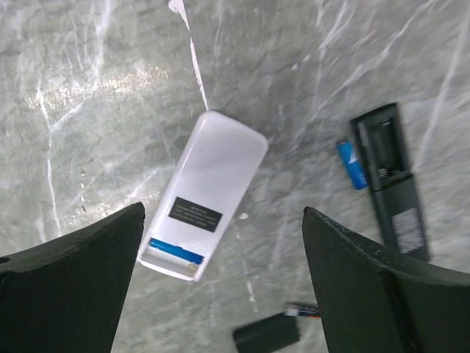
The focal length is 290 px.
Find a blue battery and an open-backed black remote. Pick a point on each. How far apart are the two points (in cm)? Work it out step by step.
Blue battery: pixel (353, 163), depth: about 22.5 cm
Open-backed black remote: pixel (388, 193), depth: about 23.2 cm
Difference in the image plane: about 4.0 cm
Depth difference = 23.2 - 22.5 = 0.7 cm
Straight-line distance = sqrt(difference in the image plane^2 + depth difference^2) = sqrt(4.0^2 + 0.7^2) = 4.1 cm
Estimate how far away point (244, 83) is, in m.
0.21
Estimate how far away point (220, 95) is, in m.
0.21
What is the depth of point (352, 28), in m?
0.20
